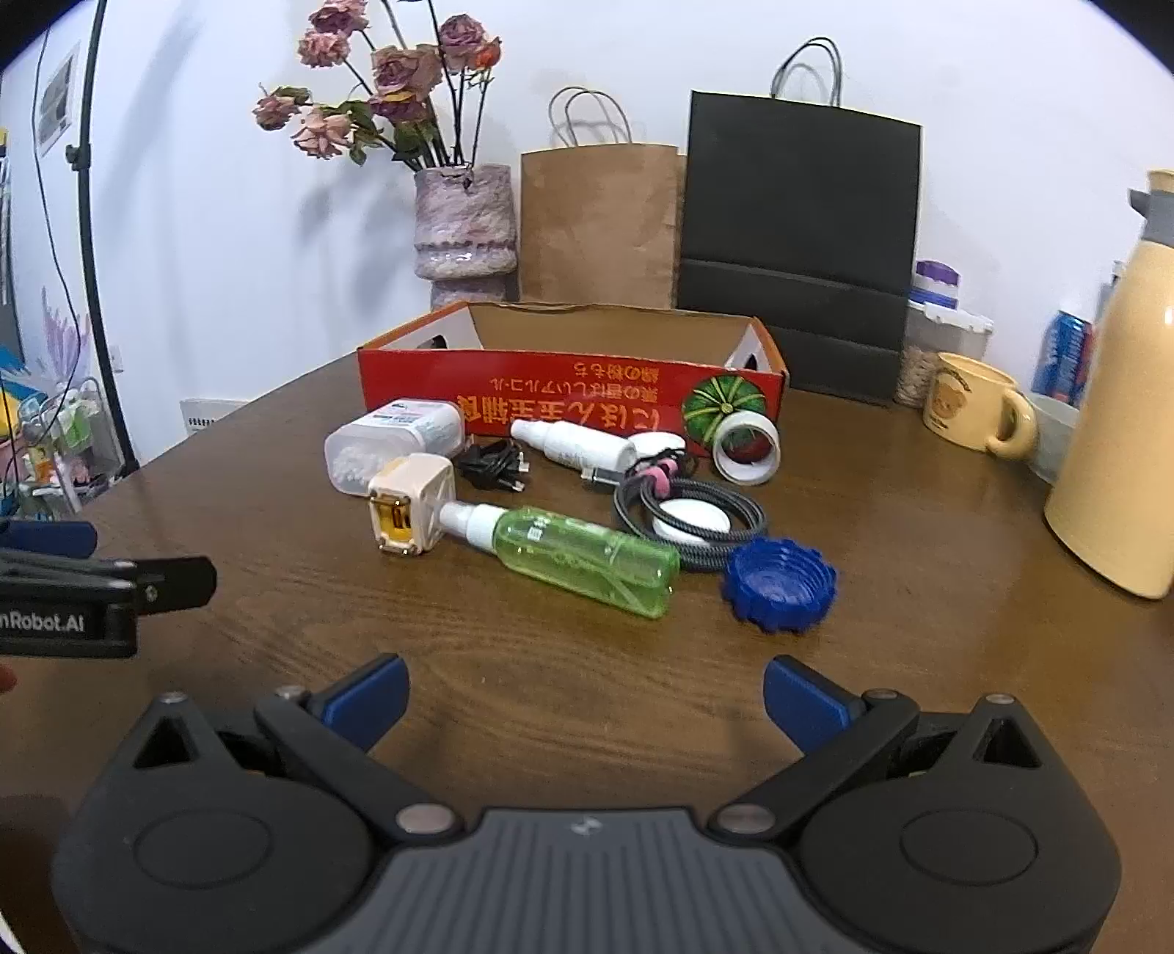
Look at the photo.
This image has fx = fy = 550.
A grasp on the green spray bottle at (585,558) requires a jaw opening of about 32 mm.
Of the green spray bottle at (585,558) and the white tape roll at (760,472), the one farther from the camera is the white tape roll.
The yellow bear mug at (976,405) lies at roughly 426 mm from the camera.
